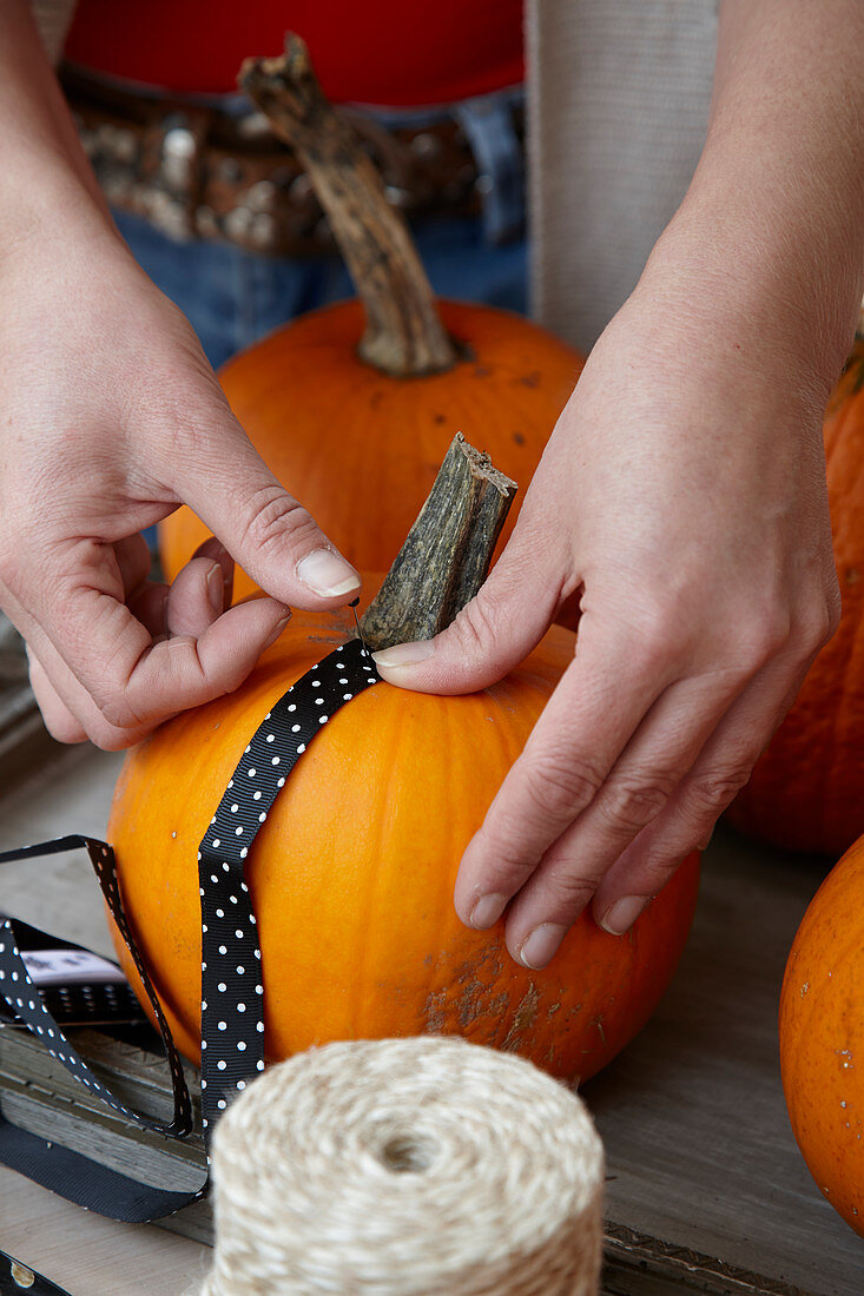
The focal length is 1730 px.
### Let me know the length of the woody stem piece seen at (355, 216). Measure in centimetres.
13.3cm

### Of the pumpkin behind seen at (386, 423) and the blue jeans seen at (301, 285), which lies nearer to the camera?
the pumpkin behind

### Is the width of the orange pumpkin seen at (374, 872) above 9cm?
yes

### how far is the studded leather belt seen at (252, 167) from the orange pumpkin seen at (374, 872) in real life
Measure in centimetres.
39.1cm

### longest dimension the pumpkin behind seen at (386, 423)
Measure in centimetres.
17.2cm

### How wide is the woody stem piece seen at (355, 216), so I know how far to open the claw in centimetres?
2.4cm

